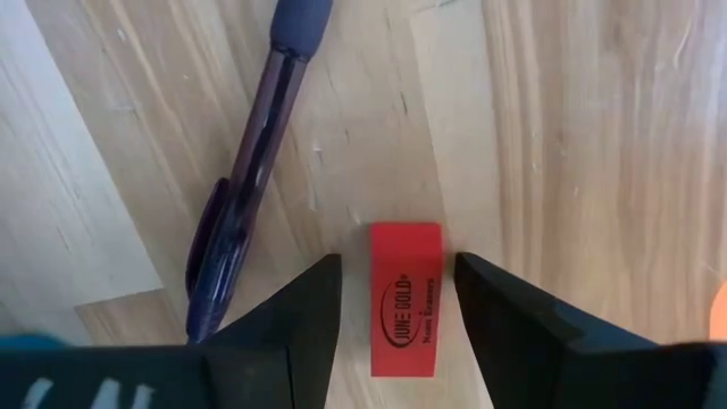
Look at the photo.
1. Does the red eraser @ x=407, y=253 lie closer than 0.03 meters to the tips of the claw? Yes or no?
yes
